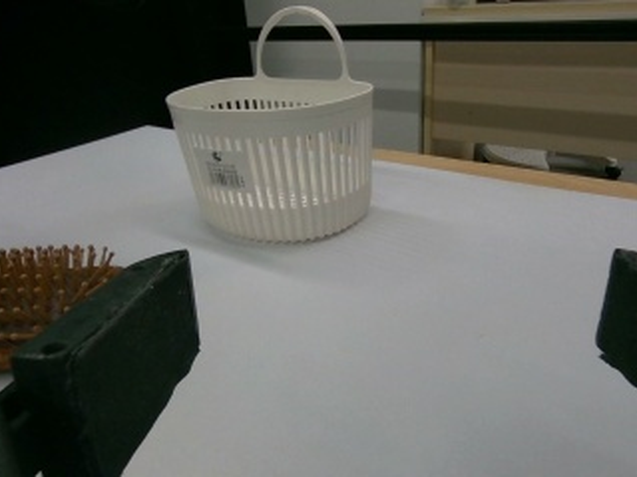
Q: Before I do anything, I need to know how wide the basket located at (273, 134) is. Give it in centimeters. Answer in JSON.
A: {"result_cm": 14.0}
